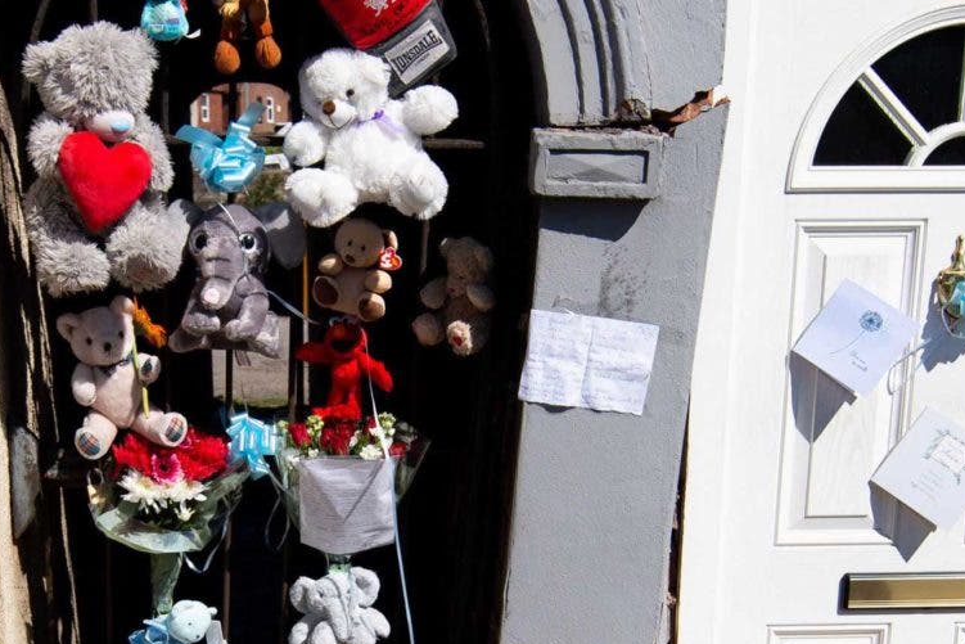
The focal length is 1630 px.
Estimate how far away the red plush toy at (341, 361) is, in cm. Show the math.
Edges: (312, 341), (359, 421)
Physical size ≈ 22.0 cm
Size in pixels = √((359 − 312)² + (421 − 341)²) = 93 px
Depth = focal length × physical size ÷ size in pixels = 1630 × 22.0 ÷ 93 = 385.6 cm
